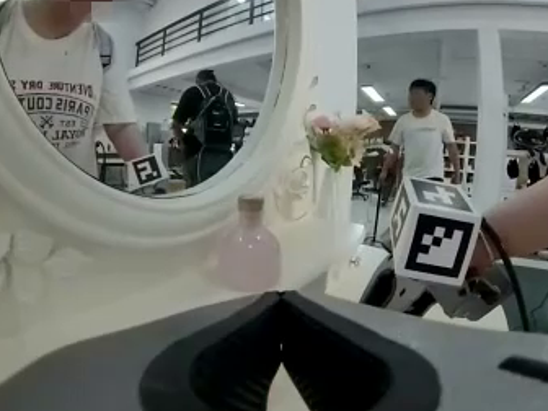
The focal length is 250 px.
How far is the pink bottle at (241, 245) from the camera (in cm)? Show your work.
Real span ≈ 7.5 cm
Opposite edges: (217, 245), (279, 245)
Span in the image = 279 - 217 = 62 px
Distance from the camera = focal length · real span / span in the image = 250 · 7.5 / 62 = 30.2 cm
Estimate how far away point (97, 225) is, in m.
0.188
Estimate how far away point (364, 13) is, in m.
2.566
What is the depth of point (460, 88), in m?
3.658
